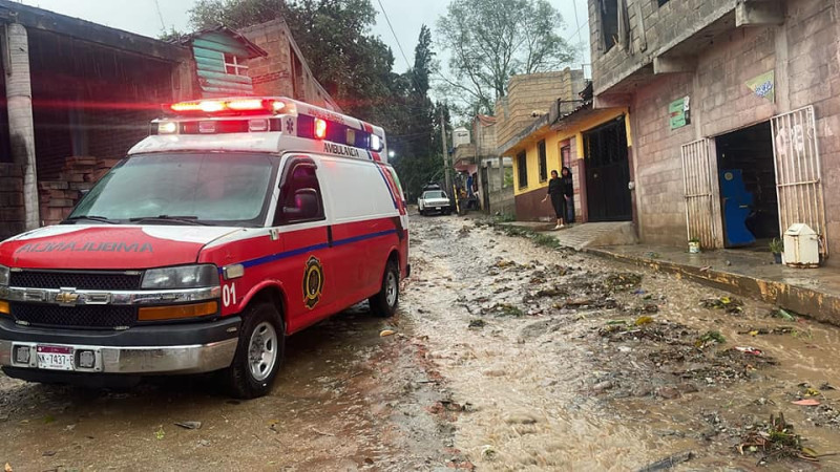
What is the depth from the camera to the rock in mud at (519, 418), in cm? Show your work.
Edges: (505, 419), (537, 419)
Real span parallel to the image plane ≈ 21.0 cm
Apparent span = 537 − 505 = 32 px
Focal length ≈ 560 px
Distance = focal length × real span ÷ apparent span = 560 × 21.0 ÷ 32 = 367.5 cm
